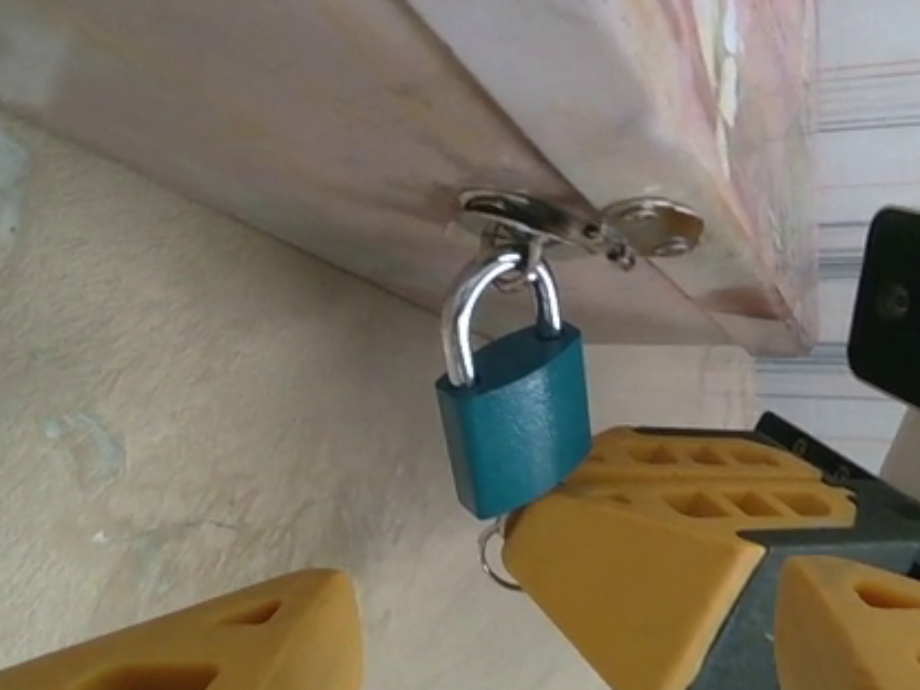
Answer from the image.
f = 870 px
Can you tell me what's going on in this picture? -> A gripper with yellow-orange fingers is next to a teal padlock that hangs from a metal latch on a pinkish painted surface beside a rough beige wall.
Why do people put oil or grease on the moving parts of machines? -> It reduces friction and wear so the parts move smoothly and last longer.
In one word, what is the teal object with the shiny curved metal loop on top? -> Padlock
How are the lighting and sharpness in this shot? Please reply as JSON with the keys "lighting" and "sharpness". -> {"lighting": "soft and fairly even", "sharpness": "slightly soft"}
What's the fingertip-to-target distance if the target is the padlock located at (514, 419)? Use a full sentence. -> The gap from the gripper tips to the padlock located at (514, 419) is around 39 millimetres.
